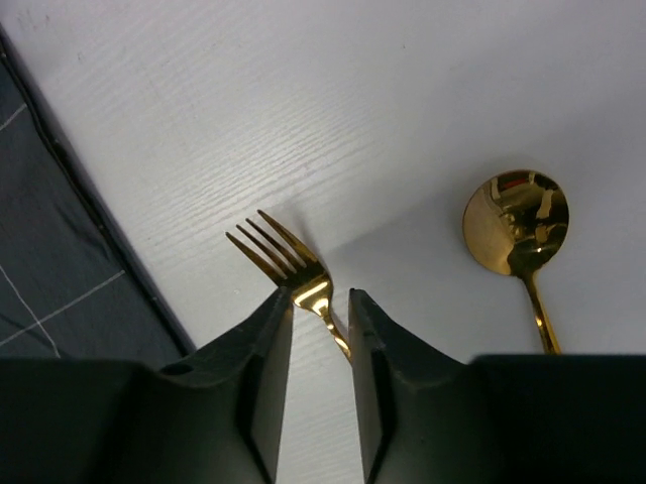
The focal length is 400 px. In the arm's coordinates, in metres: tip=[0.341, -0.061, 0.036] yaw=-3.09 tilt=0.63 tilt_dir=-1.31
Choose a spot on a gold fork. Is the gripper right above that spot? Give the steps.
Gold fork: at (304, 274)
Going straight down, the gripper lands at: (332, 268)
Error right in the picture ≈ -0.012 m
Error up in the picture ≈ -0.003 m
Picture right, in the arm's axes = (cos(yaw), sin(yaw)) = (cos(-3.09), sin(-3.09)) = (-0.999, -0.052)
Picture up, in the arm's axes = (-sin(yaw), cos(yaw)) = (0.052, -0.999)
Move = error right × picture right + error up × picture up = -0.012 × (-0.999, -0.052) + (-0.003) × (0.052, -0.999) = (0.012, 0.004) m
Goal = tip + move = (0.341, -0.061) + (0.012, 0.004) = (0.353, -0.057) m
Distance to move = √(0.012² + 0.004²) = 0.013 m
Lined up (within 0.02 m)? 0.013 < 0.02, so yes
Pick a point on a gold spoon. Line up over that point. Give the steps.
Gold spoon: at (517, 216)
Going straight down, the gripper lands at: (332, 268)
Error right in the picture ≈ 0.075 m
Error up in the picture ≈ 0.027 m
Picture right, in the arm's axes = (cos(yaw), sin(yaw)) = (cos(-3.09), sin(-3.09)) = (-0.999, -0.052)
Picture up, in the arm's axes = (-sin(yaw), cos(yaw)) = (0.052, -0.999)
Move = error right × picture right + error up × picture up = 0.075 × (-0.999, -0.052) + 0.027 × (0.052, -0.999) = (-0.074, -0.031) m
Goal = tip + move = (0.341, -0.061) + (-0.074, -0.031) = (0.267, -0.092) m
Distance to move = √((-0.074)² + (-0.031)²) = 0.080 m
Lined up already (within 0.02 m)? 0.080 ≥ 0.02, so no
